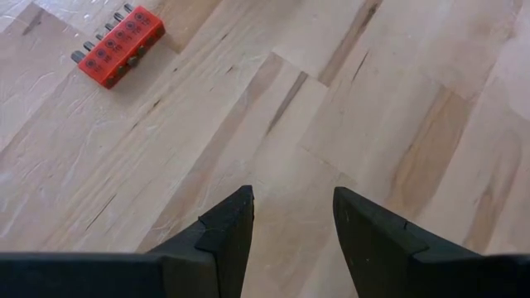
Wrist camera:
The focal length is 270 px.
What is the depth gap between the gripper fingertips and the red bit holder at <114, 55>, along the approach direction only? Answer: Approx. 57mm.
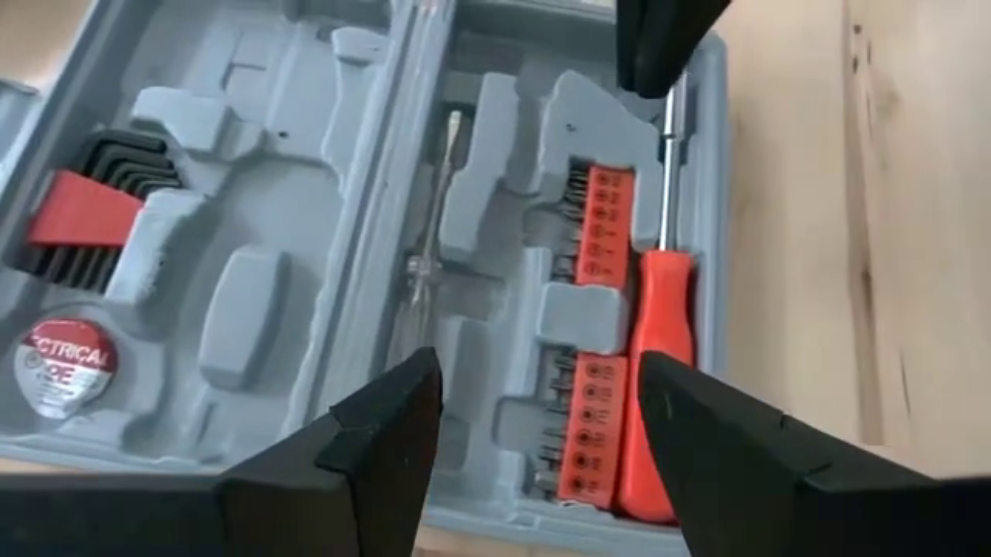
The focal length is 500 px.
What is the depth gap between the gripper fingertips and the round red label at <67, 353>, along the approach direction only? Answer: Approx. 58mm.
